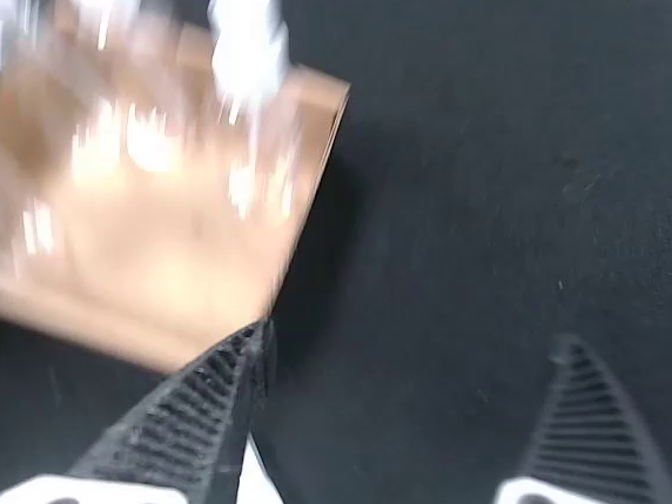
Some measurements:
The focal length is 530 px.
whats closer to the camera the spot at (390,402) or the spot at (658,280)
spot at (390,402)
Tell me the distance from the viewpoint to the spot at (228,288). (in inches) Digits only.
10.1
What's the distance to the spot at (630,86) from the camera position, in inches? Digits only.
13.2
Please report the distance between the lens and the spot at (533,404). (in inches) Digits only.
10.7
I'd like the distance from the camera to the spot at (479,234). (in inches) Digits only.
11.5
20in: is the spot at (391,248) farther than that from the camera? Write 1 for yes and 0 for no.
0
